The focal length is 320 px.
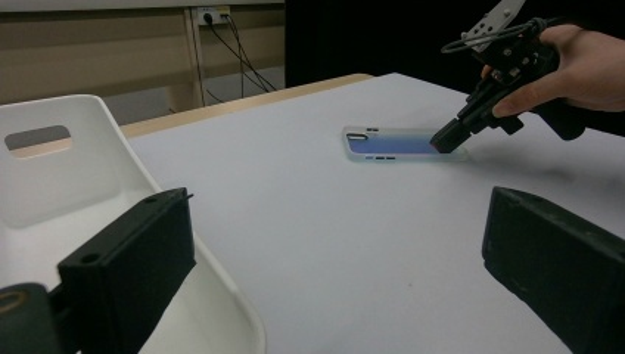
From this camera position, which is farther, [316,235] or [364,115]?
[364,115]

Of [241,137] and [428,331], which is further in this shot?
[241,137]

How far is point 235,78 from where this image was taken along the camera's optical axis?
76.12 inches

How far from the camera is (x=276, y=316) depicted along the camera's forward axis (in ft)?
0.679

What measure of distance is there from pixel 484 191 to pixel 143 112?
7.487 feet

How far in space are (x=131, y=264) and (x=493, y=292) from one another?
0.808 ft

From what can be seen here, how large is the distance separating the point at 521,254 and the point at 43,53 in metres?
1.788

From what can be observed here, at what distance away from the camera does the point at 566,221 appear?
7.1 cm

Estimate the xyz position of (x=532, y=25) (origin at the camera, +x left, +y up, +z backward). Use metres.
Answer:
(-0.202, 0.139, -0.290)

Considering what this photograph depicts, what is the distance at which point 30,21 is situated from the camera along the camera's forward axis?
1256 mm

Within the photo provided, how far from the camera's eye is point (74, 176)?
275mm

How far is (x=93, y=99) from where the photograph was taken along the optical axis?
0.843 ft

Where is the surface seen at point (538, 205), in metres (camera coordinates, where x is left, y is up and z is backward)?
(-0.057, -0.007, -0.079)

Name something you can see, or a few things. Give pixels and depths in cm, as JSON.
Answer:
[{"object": "case", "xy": [395, 142], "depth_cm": 42.5}, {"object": "long white bin", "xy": [96, 133], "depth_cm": 27.1}]

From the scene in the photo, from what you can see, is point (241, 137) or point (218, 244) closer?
point (218, 244)

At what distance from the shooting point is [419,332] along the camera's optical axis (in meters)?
0.202

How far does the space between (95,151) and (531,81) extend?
41.1cm

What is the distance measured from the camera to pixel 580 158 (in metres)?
0.407
